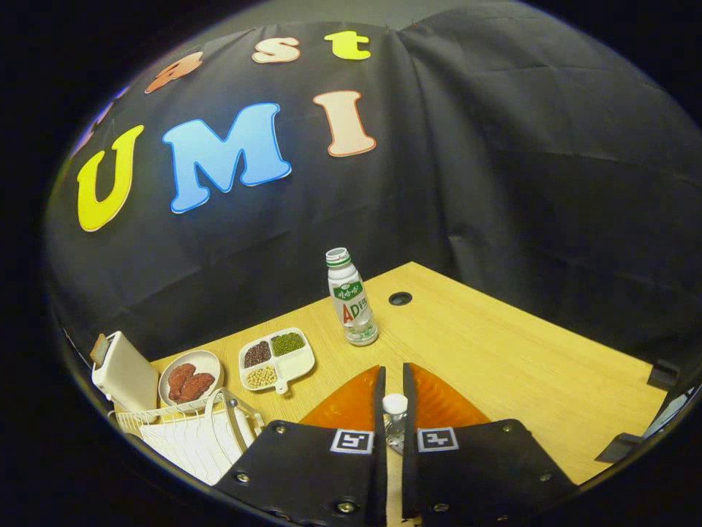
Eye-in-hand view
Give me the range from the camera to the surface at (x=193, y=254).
Approximately 56.4 centimetres.
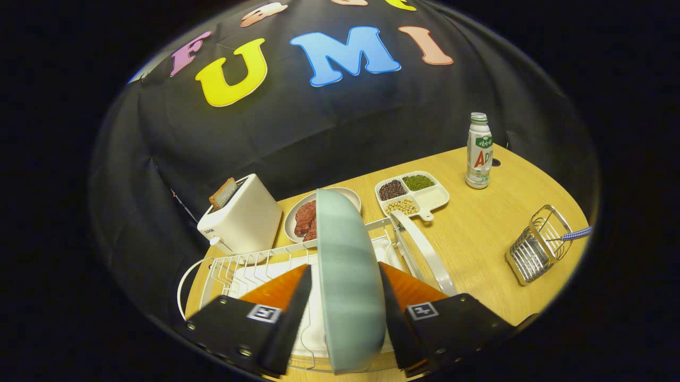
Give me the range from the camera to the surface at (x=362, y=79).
Approximately 47.4 centimetres.
